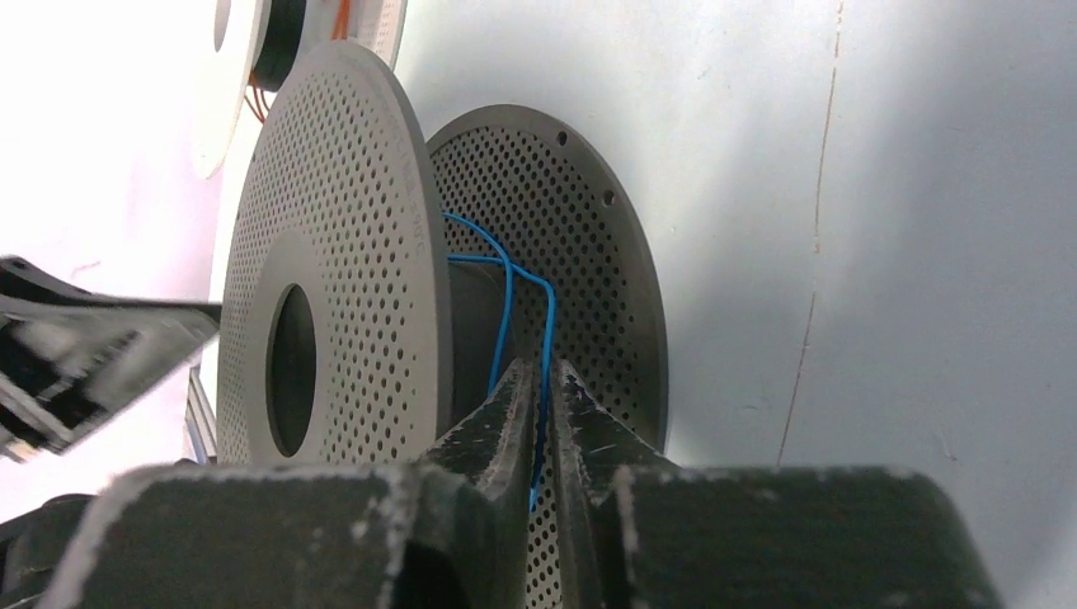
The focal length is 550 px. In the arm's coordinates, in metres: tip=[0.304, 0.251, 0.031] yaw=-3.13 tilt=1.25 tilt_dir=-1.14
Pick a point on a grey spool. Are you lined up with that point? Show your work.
Grey spool: at (525, 178)
Spot straight below the gripper: (541, 369)
Gap right in the image ≈ -0.026 m
Gap up in the image ≈ 0.067 m
Image right, in the arm's axes = (cos(yaw), sin(yaw)) = (cos(-3.13), sin(-3.13)) = (-1.000, -0.012)
Image up, in the arm's axes = (-sin(yaw), cos(yaw)) = (0.012, -1.000)
Move = gap right × image right + gap up × image up = -0.026 × (-1.000, -0.012) + 0.067 × (0.012, -1.000) = (0.027, -0.067) m
Target = tip + move = (0.304, 0.251) + (0.027, -0.067) = (0.331, 0.184) m
Distance to move = √(0.027² + (-0.067)²) = 0.072 m
Lined up (within 0.02 m)? 0.072 ≥ 0.02, so no
